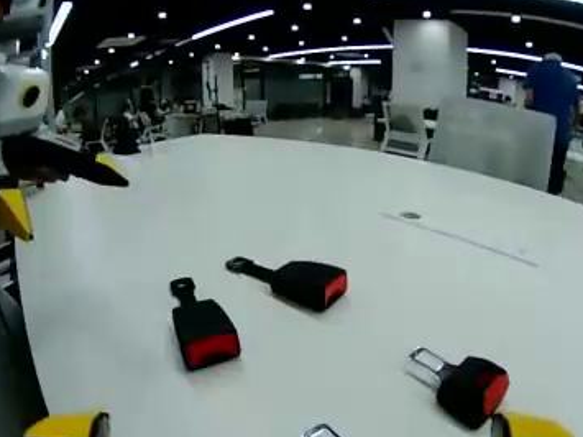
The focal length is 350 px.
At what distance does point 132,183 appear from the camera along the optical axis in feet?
2.891

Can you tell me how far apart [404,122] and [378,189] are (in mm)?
2338

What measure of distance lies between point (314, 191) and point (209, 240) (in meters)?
0.315

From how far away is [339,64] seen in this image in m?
5.848

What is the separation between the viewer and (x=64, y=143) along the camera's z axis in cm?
28.7

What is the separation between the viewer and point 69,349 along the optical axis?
266mm

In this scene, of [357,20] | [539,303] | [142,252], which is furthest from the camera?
[357,20]

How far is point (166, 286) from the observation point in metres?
0.380

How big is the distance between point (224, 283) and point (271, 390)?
0.172m

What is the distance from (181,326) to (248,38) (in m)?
6.706

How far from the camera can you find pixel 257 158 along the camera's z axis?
1.136 metres

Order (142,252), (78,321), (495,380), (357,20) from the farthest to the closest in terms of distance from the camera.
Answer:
(357,20)
(142,252)
(78,321)
(495,380)

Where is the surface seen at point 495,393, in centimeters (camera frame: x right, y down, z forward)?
(14.6, 11.8, 19.2)

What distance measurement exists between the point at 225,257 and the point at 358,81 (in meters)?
6.058

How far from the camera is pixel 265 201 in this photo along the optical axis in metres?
0.685

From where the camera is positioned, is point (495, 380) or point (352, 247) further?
point (352, 247)

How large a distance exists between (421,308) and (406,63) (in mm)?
5073

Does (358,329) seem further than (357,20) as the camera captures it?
No

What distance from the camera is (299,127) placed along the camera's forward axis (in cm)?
578.7

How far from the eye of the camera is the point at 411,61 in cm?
448.4

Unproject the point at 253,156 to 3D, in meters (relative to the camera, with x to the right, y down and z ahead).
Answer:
(-0.126, -0.210, 1.161)

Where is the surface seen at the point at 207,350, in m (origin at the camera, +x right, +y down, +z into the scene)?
(-0.067, 0.104, 0.256)

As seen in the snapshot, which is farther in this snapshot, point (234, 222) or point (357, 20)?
point (357, 20)
